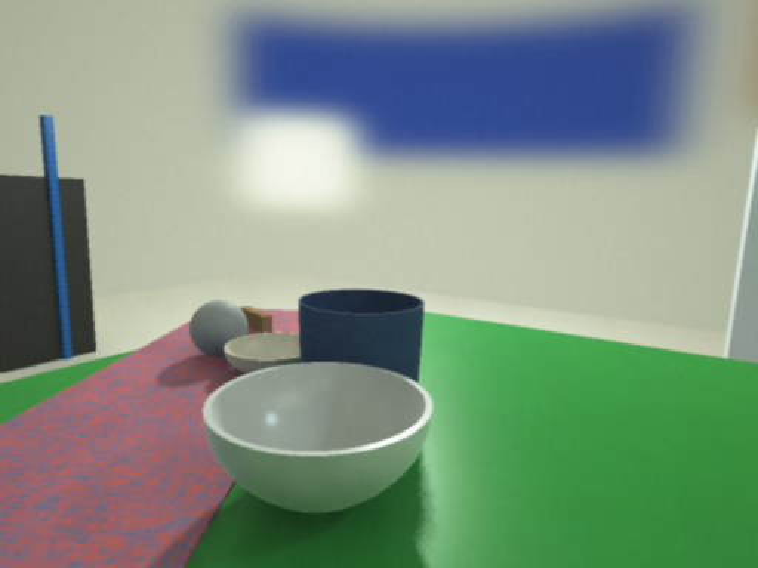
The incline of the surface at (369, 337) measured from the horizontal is 88°.
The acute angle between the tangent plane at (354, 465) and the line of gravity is 7°.
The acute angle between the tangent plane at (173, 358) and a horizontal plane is 0°.
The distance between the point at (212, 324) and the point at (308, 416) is 9.1 in.
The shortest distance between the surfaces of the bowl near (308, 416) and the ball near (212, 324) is 8.2 in.
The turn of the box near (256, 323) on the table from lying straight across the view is 51°.
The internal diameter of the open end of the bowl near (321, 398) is 5.2 in.
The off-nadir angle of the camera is 81°.
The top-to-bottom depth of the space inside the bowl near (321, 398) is 2.3 in.
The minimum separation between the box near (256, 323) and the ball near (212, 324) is 2.6 in.
